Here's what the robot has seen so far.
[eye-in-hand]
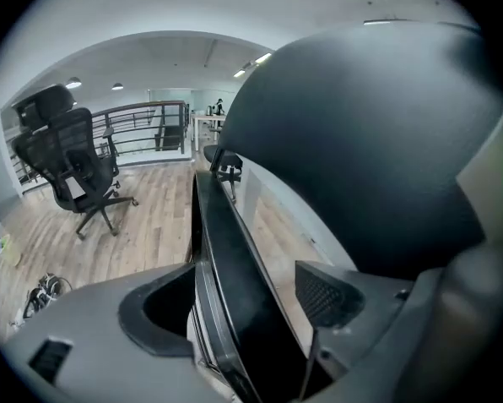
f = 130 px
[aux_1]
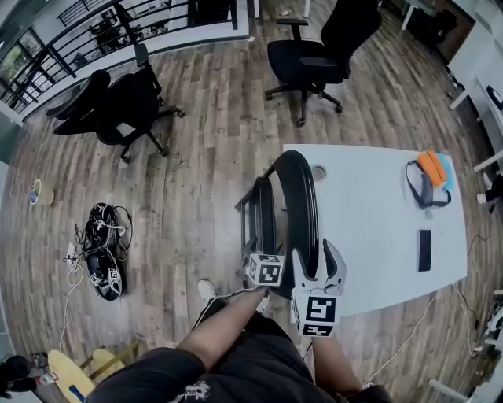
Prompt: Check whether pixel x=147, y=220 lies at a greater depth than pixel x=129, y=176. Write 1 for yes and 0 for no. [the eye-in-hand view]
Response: 0

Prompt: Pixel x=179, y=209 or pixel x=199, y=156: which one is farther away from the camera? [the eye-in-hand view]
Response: pixel x=199, y=156

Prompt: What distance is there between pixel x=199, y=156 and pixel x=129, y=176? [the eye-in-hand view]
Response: roughly 1317 millimetres

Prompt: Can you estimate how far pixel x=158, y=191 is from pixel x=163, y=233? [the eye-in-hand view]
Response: roughly 678 millimetres

